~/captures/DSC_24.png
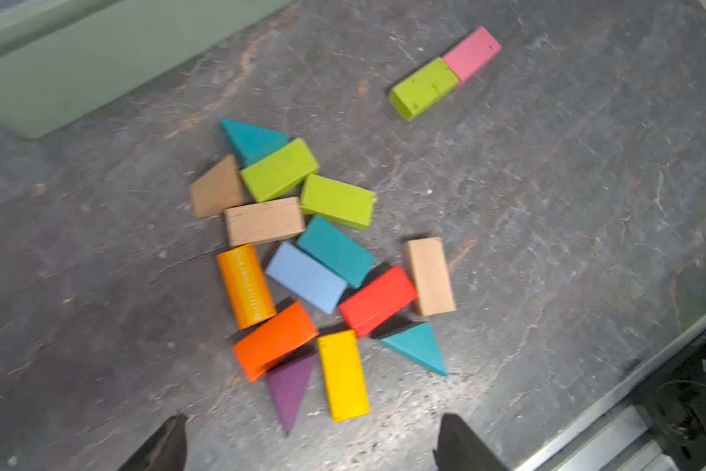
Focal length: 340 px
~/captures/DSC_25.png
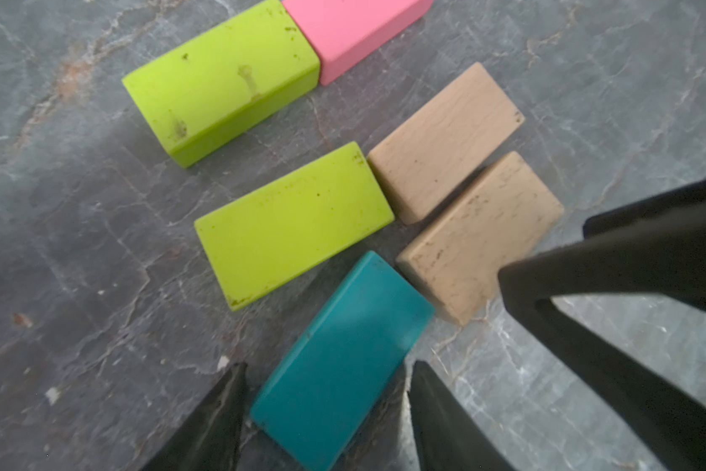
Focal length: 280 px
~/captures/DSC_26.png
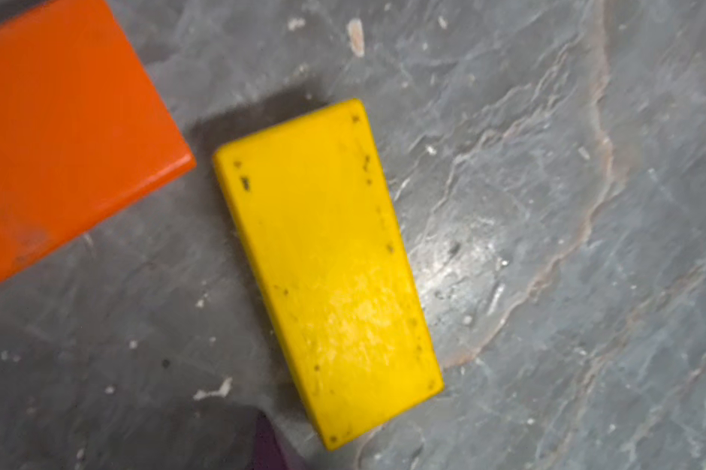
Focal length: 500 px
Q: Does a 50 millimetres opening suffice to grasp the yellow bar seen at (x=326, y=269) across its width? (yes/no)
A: Yes.
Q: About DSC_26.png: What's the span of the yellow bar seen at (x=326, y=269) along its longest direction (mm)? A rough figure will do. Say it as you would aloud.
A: Fifty-nine millimetres.
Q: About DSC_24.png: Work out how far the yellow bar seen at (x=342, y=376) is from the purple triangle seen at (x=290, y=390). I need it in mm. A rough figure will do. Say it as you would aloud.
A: Forty-two millimetres.
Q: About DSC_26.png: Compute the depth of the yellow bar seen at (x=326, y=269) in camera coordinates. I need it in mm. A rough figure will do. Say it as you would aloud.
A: Ninety-five millimetres.
